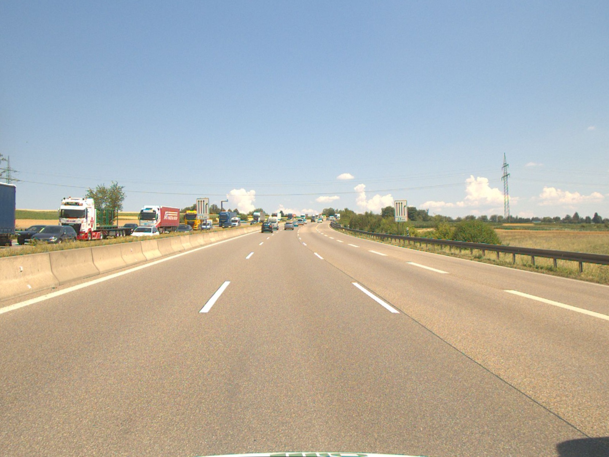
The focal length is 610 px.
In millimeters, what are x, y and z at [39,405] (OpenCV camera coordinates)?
(-2280, 1444, 5222)

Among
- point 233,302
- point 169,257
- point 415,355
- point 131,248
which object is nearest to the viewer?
point 415,355

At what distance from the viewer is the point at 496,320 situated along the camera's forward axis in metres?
10.6

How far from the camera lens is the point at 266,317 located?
1047cm

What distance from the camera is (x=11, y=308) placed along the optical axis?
1122 cm

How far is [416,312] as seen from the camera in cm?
1145

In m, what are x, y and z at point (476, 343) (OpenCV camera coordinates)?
(2.34, 1.49, 8.45)

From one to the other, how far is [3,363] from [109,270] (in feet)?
44.0

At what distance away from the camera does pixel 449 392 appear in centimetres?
596

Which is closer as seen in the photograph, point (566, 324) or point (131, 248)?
point (566, 324)

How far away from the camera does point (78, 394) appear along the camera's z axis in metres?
5.55

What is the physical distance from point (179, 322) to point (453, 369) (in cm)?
466

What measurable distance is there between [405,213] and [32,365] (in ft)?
185

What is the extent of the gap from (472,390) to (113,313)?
22.3 feet

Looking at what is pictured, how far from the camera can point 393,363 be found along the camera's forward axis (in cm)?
708

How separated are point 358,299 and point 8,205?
3288cm

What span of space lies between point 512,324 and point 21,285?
9.99 m

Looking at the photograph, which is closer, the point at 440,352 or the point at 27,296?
the point at 440,352

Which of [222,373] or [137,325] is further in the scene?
[137,325]

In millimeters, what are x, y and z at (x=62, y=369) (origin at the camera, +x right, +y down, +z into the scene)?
(-2604, 1451, 6550)

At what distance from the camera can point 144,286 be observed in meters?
15.8

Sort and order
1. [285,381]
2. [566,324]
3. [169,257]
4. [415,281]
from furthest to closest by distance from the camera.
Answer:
[169,257], [415,281], [566,324], [285,381]

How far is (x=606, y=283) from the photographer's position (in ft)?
58.7
